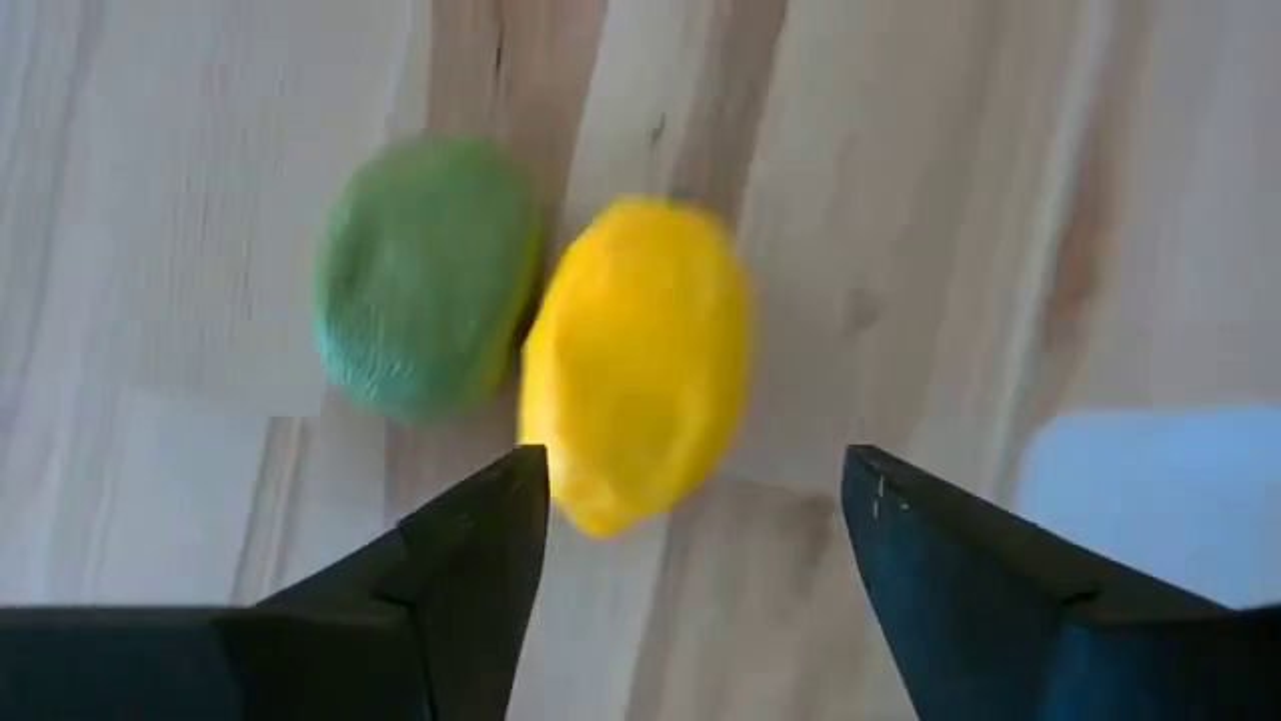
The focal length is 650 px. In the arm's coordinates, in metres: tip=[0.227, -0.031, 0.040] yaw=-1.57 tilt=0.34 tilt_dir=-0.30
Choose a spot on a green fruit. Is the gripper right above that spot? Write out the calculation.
Green fruit: pixel (427, 271)
Going straight down, the gripper lands at: (688, 462)
Offset right in the image ≈ -0.049 m
Offset up in the image ≈ 0.037 m
Image right, in the arm's axes = (cos(yaw), sin(yaw)) = (cos(-1.57), sin(-1.57)) = (0.001, -1.000)
Image up, in the arm's axes = (-sin(yaw), cos(yaw)) = (1.000, 0.001)
Move = offset right × image right + offset up × image up = -0.049 × (0.001, -1.000) + 0.037 × (1.000, 0.001) = (0.037, 0.049) m
New position = tip + move = (0.227, -0.031) + (0.037, 0.049) = (0.264, 0.018) m
Length of the move = √(0.037² + 0.049²) = 0.061 m
Lined up (within 0.02 m)? 0.061 ≥ 0.02, so no
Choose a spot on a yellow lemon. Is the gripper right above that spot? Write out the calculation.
Yellow lemon: pixel (639, 361)
Going straight down, the gripper lands at: (688, 462)
Offset right in the image ≈ -0.010 m
Offset up in the image ≈ 0.020 m
Image right, in the arm's axes = (cos(yaw), sin(yaw)) = (cos(-1.57), sin(-1.57)) = (0.001, -1.000)
Image up, in the arm's axes = (-sin(yaw), cos(yaw)) = (1.000, 0.001)
Move = offset right × image right + offset up × image up = -0.010 × (0.001, -1.000) + 0.020 × (1.000, 0.001) = (0.020, 0.010) m
New position = tip + move = (0.227, -0.031) + (0.020, 0.010) = (0.247, -0.021) m
Length of the move = √(0.020² + 0.010²) = 0.022 m
Lined up (within 0.02 m)? 0.022 ≥ 0.02, so no
